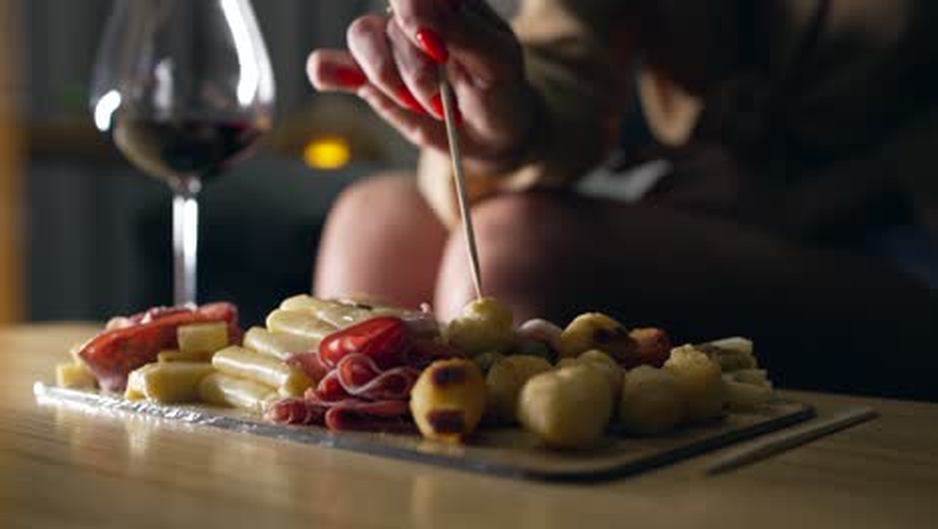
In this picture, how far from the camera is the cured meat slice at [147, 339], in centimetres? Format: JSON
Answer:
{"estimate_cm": 86.2}
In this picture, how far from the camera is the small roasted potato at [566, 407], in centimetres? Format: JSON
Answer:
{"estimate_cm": 70.6}
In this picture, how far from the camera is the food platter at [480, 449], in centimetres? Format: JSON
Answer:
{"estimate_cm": 71.0}
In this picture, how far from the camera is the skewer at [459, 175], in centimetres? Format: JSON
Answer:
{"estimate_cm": 86.8}
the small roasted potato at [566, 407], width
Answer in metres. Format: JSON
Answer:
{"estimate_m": 0.033}
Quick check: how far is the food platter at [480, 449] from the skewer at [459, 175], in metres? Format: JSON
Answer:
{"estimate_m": 0.189}
